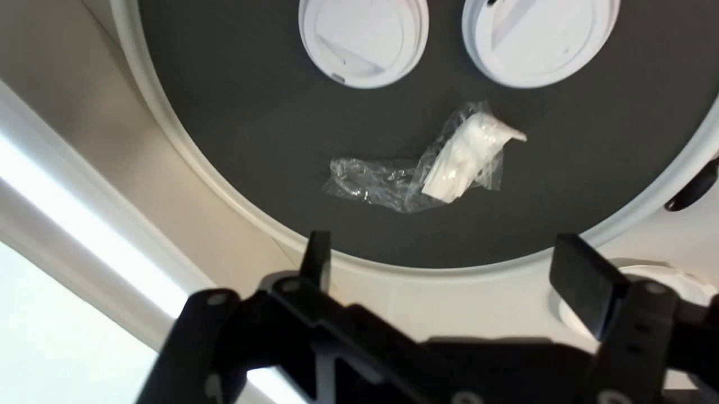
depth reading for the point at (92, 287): 37.8 cm.
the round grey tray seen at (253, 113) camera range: 36.1 cm.
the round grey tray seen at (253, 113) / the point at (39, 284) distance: 25.4 cm.
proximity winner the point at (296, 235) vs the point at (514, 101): The point at (514, 101).
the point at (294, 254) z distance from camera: 48.7 cm.
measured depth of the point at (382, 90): 32.3 cm.
